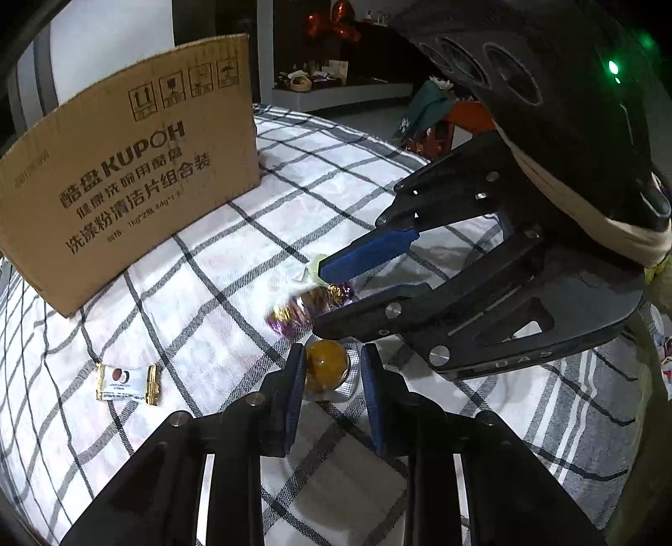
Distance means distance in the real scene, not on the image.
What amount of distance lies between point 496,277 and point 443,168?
0.079 meters

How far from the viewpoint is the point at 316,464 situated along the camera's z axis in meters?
0.108

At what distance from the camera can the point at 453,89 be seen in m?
1.378

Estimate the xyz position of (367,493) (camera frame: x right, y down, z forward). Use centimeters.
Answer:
(1.7, 10.5, 9.9)

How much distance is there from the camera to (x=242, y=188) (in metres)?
0.221

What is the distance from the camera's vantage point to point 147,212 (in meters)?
0.158

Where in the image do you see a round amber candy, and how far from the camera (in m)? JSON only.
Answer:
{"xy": [327, 365], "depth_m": 0.127}

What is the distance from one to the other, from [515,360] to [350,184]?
22.2 cm

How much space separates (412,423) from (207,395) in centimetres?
11.2

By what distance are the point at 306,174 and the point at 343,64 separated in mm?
2537

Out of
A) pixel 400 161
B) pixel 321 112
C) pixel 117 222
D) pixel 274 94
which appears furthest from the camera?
pixel 321 112

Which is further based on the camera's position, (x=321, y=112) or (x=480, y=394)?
(x=321, y=112)

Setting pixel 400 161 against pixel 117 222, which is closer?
pixel 117 222

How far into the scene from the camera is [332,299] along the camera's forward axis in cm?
15.4

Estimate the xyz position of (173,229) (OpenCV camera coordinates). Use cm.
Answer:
(-13.8, -4.8, 19.0)

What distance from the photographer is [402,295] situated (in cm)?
9.9

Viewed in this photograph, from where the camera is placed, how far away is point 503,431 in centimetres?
5.6

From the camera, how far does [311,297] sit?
0.495 feet
